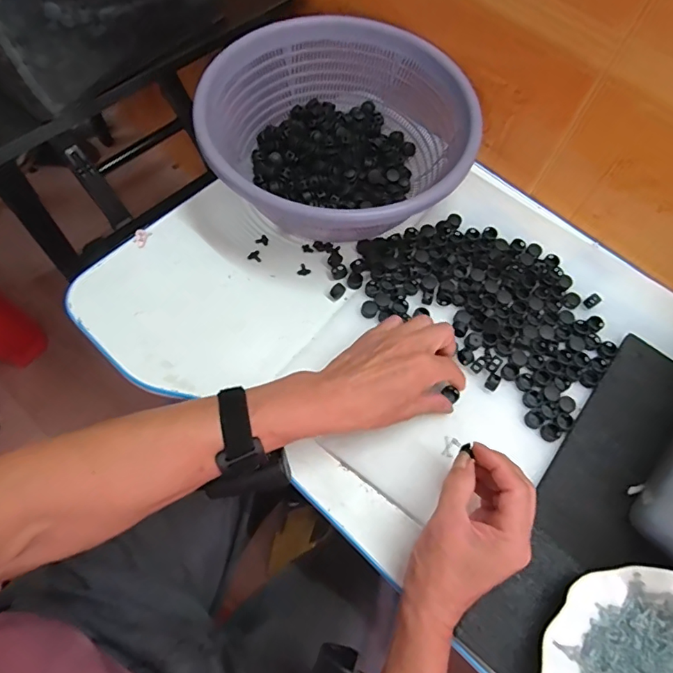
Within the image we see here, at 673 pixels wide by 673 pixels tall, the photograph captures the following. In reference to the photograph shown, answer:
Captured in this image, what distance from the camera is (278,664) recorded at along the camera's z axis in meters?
0.501

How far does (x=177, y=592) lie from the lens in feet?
1.696

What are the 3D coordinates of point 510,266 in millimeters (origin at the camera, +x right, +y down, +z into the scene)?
(193, -77, 543)

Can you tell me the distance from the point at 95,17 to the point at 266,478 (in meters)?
0.472

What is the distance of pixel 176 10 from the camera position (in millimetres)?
532

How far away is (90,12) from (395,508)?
0.559 metres

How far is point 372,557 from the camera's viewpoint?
43.1 centimetres

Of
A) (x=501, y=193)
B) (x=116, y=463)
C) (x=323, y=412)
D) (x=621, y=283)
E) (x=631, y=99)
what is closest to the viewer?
(x=116, y=463)

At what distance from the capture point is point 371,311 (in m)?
0.517

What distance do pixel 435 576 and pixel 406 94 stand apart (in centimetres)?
53.0

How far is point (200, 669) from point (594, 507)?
0.381 m

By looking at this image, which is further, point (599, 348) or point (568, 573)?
point (599, 348)

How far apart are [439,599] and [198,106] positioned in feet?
1.599

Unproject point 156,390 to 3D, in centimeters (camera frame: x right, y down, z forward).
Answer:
(-17.8, 5.3, 48.9)

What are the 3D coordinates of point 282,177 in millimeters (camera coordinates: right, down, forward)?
(-63, -185, 568)

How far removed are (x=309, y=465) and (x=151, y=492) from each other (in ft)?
0.486

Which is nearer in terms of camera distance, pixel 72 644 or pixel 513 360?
pixel 72 644

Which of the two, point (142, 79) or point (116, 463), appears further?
point (142, 79)

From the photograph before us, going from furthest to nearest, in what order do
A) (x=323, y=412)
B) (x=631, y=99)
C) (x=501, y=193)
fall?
(x=501, y=193) → (x=631, y=99) → (x=323, y=412)

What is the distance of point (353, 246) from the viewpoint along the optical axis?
1.832 ft

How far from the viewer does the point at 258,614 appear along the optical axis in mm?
557

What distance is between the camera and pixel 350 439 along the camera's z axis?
469 millimetres

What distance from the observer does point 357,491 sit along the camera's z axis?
1.488 ft
